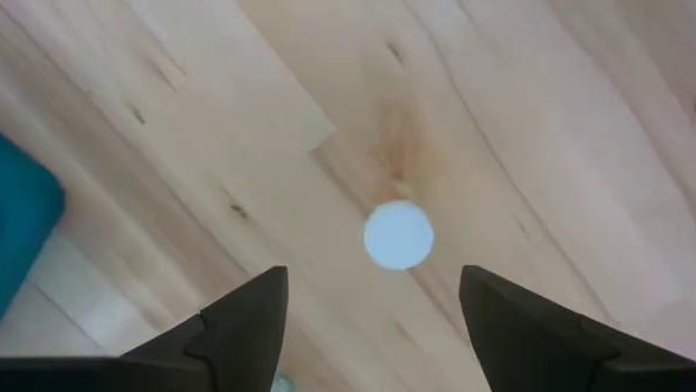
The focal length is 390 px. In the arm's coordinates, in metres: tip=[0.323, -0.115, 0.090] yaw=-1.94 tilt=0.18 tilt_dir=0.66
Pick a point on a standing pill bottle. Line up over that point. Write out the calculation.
Standing pill bottle: at (399, 236)
Where the gripper would land: (381, 238)
Gap right in the image ≈ 0.006 m
Gap up in the image ≈ 0.000 m
Image right, in the arm's axes = (cos(yaw), sin(yaw)) = (cos(-1.94), sin(-1.94)) = (-0.361, -0.933)
Image up, in the arm's axes = (-sin(yaw), cos(yaw)) = (0.933, -0.361)
Move = gap right × image right + gap up × image up = 0.006 × (-0.361, -0.933) + 0.000 × (0.933, -0.361) = (-0.002, -0.006) m
Goal = tip + move = (0.323, -0.115) + (-0.002, -0.006) = (0.321, -0.121) m
Length of the move = √((-0.002)² + (-0.006)²) = 0.006 m
Lined up to begin with (within 0.02 m)? 0.006 < 0.02, so yes
